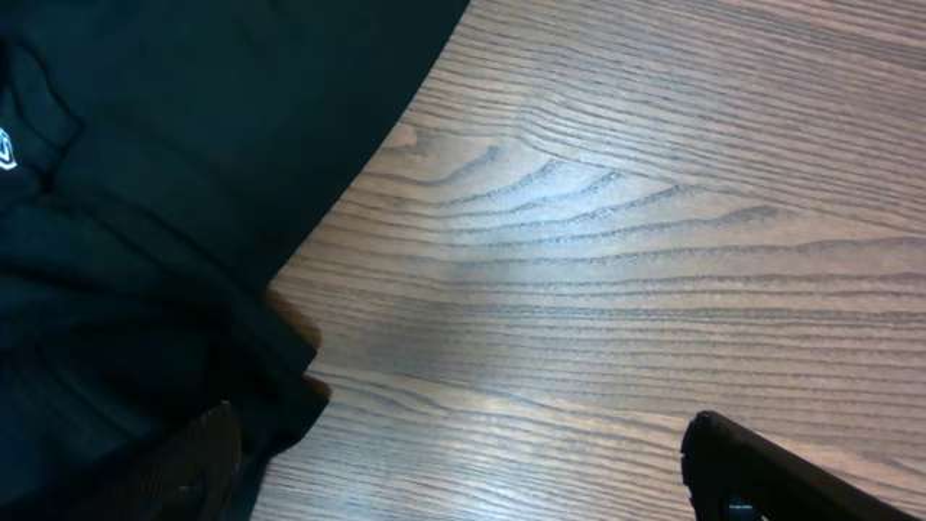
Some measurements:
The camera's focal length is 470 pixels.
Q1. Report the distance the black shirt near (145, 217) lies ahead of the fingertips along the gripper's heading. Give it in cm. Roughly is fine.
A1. 12 centimetres

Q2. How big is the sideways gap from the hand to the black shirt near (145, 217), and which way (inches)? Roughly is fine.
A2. left 6 inches

